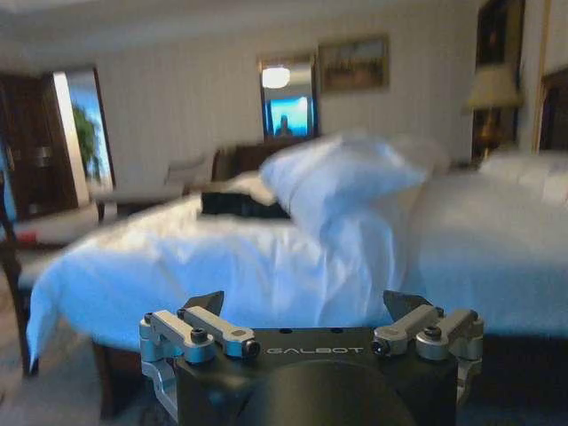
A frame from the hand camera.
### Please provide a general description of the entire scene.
The view shows a blurry bedroom with a large bed covered in rumpled white bedding, and a dark item lying on top of it. A framed picture and a mirror hang on the pale wall behind, with a lamp to the right and a dark wooden door to the left. A two-fingered gripper is visible in the foreground.

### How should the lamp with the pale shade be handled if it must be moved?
Gently, holding it by its base.

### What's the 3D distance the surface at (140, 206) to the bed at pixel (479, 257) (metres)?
4.14 metres

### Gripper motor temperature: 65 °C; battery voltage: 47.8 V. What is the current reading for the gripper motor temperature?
65 °C

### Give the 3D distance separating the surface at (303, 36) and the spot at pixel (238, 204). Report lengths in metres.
3.56 metres

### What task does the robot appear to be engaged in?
It appears to be tidying or making up the bedding.

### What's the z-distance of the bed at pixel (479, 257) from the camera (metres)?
0.86 metres

